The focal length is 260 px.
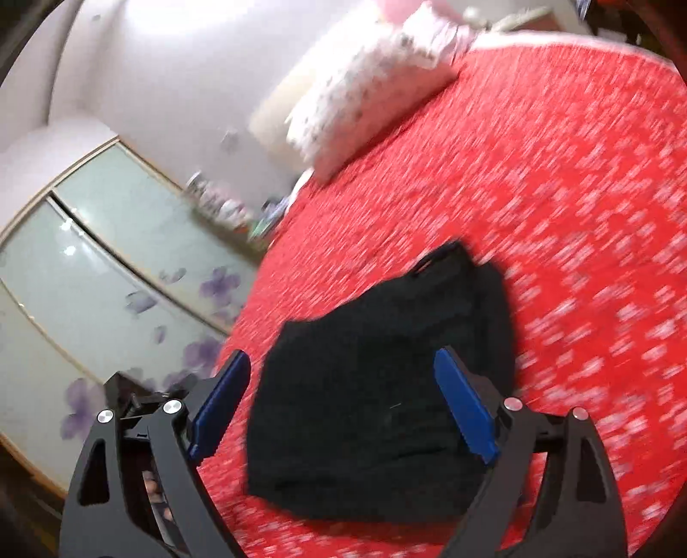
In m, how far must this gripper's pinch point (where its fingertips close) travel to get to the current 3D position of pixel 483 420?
0.077

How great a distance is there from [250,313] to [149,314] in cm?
116.4

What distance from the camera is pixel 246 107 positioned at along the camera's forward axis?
1.456 m

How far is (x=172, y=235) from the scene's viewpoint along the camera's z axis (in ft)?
5.708

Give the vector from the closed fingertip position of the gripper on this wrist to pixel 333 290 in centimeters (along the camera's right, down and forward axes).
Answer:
(-1.8, -1.7, 32.3)

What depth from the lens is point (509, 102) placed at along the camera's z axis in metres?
0.340

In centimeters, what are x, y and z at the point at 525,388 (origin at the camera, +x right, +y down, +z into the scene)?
(12.3, 7.4, 13.6)

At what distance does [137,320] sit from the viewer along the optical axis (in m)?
1.308

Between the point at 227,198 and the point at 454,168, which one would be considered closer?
the point at 454,168

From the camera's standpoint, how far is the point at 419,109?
0.724 metres

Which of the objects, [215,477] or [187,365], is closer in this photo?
[215,477]

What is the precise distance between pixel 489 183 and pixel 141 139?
259.2 cm

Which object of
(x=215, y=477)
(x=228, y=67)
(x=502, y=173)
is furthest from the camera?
(x=228, y=67)

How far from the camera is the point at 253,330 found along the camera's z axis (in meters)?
0.663

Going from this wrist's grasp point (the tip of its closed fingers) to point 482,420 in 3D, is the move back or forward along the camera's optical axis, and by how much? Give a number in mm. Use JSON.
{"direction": "back", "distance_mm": 62}

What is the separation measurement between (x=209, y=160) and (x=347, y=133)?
1.474 metres

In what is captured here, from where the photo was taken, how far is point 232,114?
1.496 m

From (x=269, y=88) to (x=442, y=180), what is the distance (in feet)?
5.253

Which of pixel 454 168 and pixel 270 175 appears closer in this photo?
pixel 454 168

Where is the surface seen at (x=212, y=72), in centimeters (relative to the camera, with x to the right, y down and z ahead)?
(-91.3, -144.1, 124.9)

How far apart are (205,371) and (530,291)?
182.9 cm

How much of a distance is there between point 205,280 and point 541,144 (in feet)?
6.762

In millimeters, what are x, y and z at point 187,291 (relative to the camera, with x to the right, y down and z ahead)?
(-1128, 92, 1673)

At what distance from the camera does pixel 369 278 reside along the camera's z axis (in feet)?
1.271

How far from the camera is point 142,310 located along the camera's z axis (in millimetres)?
1362

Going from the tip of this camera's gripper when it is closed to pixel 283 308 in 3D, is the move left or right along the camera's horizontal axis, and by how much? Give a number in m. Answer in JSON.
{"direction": "left", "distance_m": 0.138}

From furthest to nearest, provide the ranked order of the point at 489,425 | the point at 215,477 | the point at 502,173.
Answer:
the point at 215,477 > the point at 502,173 > the point at 489,425
